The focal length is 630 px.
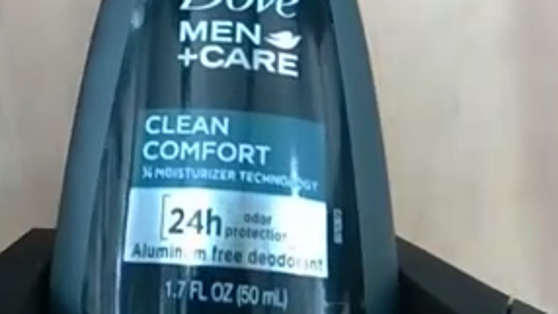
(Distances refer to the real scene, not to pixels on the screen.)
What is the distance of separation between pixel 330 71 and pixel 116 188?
0.104 feet

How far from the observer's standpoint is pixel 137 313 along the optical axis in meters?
0.07

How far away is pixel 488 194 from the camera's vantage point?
134 millimetres

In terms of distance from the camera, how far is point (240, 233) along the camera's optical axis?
7.6 cm

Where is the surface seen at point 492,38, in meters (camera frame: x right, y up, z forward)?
(0.041, 0.023, 0.132)

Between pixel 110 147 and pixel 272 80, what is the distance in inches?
0.88

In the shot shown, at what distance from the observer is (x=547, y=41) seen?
0.442ft

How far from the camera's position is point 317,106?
3.25 inches

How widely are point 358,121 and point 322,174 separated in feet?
0.03

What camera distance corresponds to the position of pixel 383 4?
12.8cm

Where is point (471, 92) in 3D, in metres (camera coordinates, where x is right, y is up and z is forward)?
(0.036, 0.013, 0.132)

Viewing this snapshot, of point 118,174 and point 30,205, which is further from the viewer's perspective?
point 30,205

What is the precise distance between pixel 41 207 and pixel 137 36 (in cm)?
5.1

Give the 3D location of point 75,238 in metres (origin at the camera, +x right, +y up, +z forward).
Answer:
(-0.026, -0.011, 0.078)

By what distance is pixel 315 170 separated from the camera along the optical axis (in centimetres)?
8.1

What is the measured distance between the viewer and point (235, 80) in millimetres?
80

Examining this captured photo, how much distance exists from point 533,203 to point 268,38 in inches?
3.04

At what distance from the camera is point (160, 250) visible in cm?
7.4

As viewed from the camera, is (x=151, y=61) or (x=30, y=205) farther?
(x=30, y=205)

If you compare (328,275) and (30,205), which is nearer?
(328,275)
